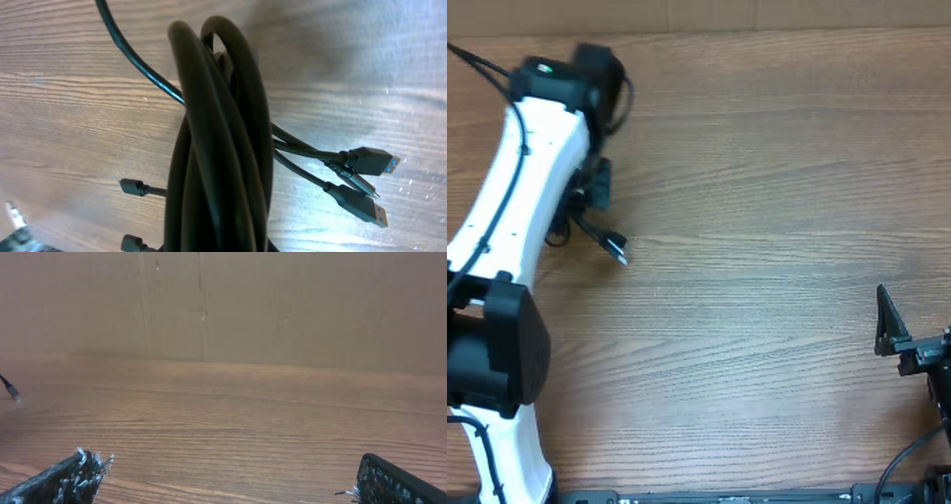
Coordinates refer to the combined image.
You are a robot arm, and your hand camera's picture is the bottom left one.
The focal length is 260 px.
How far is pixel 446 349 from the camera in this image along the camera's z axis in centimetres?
53.0

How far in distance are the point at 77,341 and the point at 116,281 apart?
21.0 centimetres

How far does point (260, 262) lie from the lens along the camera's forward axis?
1.737 ft

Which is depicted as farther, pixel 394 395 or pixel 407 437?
pixel 394 395

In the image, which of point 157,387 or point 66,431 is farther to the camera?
point 157,387

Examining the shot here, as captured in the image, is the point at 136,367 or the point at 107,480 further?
the point at 136,367

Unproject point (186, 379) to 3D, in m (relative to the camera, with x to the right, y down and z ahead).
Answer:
(-0.078, 0.002, 0.564)

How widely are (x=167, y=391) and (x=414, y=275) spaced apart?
0.530 metres

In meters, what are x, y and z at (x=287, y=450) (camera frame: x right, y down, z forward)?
(0.089, 0.101, 0.362)

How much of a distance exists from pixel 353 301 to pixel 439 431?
28.3 cm

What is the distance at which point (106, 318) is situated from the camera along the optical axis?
0.653 meters

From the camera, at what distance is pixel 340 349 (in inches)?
22.61

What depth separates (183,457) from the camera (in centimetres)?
35.8

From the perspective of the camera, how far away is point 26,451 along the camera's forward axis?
376 mm

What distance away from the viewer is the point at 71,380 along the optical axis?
1.868 feet

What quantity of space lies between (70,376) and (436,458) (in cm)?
68.0

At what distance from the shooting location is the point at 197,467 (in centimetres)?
34.2

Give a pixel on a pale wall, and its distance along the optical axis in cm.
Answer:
(299,290), 53.8 cm
